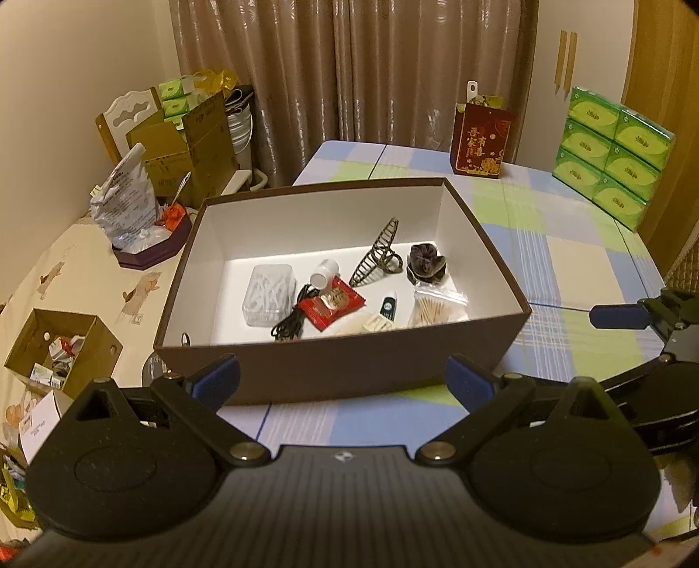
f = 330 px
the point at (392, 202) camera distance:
46.6cm
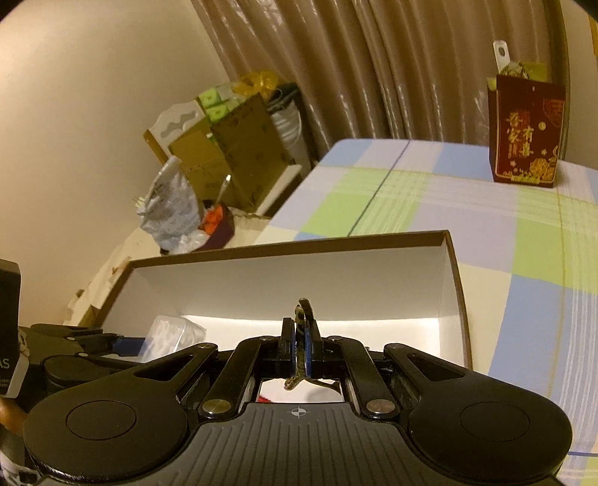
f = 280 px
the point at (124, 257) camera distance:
129.8cm
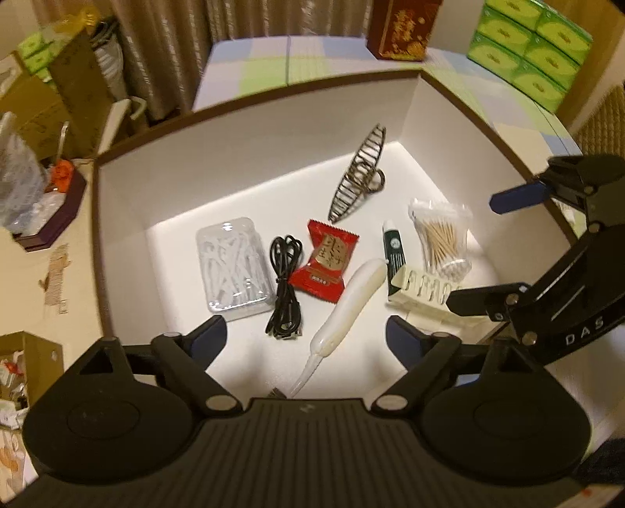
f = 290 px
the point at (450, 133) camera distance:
28.0cm
